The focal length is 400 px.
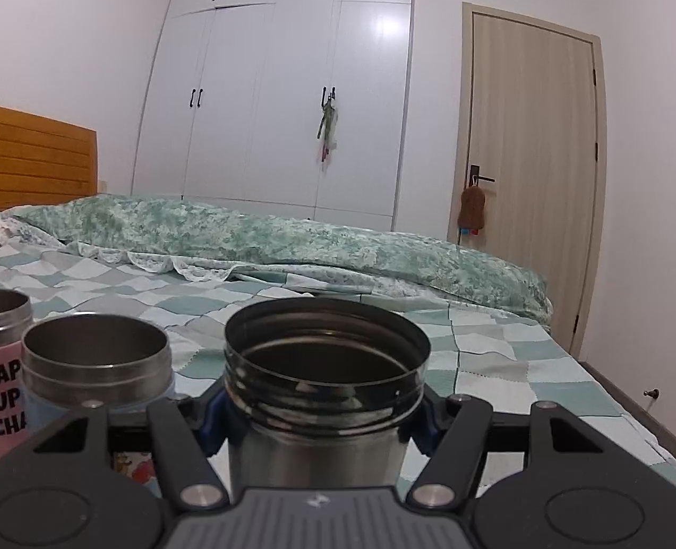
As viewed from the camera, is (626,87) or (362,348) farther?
(626,87)

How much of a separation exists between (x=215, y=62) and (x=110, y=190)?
3.439ft

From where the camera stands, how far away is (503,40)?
188.0cm

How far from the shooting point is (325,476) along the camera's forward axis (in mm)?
97

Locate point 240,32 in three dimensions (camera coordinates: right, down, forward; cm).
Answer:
(-60.3, -154.4, 211.7)

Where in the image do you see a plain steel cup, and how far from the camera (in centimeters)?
(319, 413), 9.4 centimeters

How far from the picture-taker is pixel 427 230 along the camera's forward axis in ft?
6.799

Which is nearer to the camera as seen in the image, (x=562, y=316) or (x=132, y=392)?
(x=132, y=392)

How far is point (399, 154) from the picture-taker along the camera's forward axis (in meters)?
2.055

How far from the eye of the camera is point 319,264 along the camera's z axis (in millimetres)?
945

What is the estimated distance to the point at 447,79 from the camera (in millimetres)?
1965

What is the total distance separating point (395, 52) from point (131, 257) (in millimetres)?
1841

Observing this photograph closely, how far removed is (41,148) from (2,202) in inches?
14.35

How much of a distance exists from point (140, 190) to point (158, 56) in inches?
38.22

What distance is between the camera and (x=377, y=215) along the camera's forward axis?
6.909ft

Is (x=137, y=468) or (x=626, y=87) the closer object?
(x=137, y=468)

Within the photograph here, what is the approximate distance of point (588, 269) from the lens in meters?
1.940

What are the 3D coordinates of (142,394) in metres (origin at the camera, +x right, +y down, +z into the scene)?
(-0.081, 0.050, 0.144)
